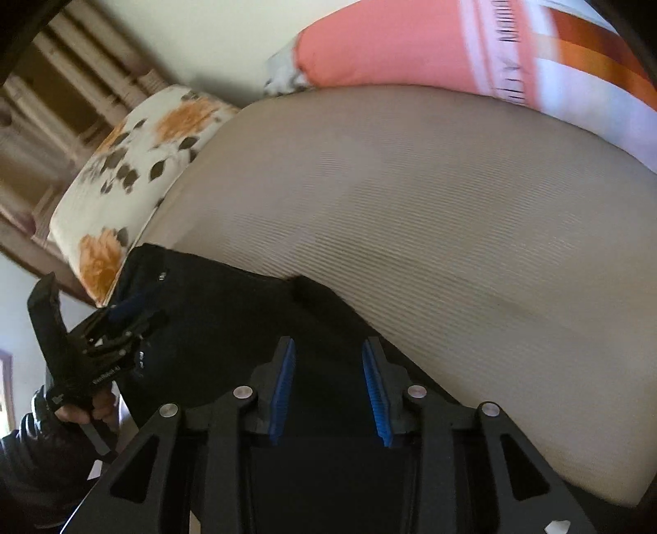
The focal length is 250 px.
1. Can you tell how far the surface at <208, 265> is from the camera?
~24.3 centimetres
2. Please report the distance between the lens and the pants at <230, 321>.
~20.0 centimetres
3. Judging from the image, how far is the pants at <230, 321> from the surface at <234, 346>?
~2.2 centimetres
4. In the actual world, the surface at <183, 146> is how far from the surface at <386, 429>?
~63.6 centimetres
